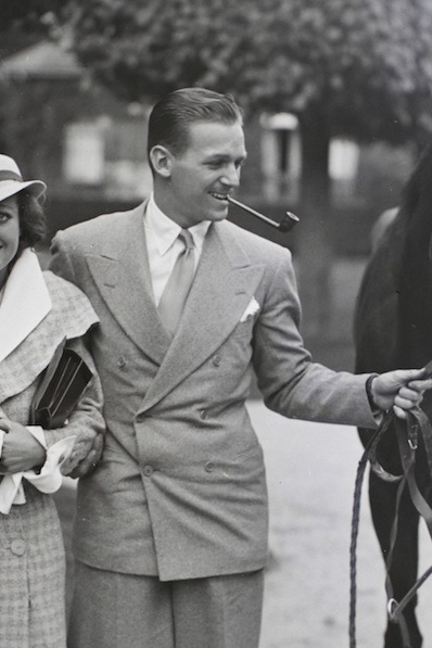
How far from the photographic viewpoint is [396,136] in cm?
815

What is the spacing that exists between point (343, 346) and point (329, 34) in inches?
85.2

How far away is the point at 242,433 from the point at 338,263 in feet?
28.8

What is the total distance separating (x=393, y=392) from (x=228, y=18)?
195 inches

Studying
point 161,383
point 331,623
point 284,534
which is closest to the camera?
point 161,383

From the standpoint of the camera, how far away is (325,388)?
3.09m

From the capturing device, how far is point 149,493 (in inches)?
116

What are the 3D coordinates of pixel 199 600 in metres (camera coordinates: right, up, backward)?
(-0.04, -0.61, -2.97)

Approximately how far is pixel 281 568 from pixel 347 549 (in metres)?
0.53

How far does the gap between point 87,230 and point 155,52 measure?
5.05 meters

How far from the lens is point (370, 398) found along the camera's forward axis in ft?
10.1

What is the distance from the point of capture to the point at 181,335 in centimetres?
296

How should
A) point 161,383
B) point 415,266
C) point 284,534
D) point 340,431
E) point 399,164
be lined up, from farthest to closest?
point 399,164, point 340,431, point 284,534, point 415,266, point 161,383

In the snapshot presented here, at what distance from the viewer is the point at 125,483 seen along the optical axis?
298 cm

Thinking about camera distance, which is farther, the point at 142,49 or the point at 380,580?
the point at 142,49

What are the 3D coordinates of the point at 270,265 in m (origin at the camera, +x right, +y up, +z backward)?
(0.12, 0.13, -3.11)

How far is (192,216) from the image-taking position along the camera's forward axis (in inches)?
118

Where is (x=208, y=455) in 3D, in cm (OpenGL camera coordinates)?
(-2, -29, -299)

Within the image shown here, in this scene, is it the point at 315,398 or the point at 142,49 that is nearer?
the point at 315,398

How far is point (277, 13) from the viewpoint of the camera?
24.7ft

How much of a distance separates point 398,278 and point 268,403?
756mm

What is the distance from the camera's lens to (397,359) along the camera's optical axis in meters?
3.78

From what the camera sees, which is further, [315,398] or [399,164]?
[399,164]
